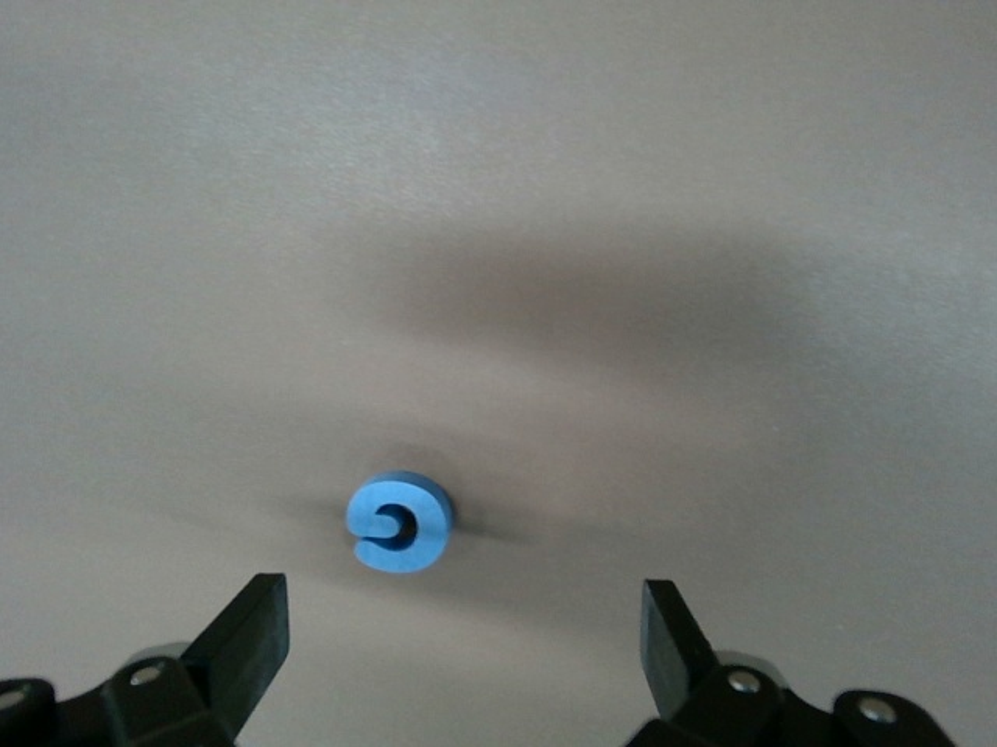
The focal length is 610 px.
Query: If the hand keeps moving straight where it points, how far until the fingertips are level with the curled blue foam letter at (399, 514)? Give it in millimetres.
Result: 29
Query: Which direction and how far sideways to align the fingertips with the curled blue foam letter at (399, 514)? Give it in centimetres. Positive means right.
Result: -2.3
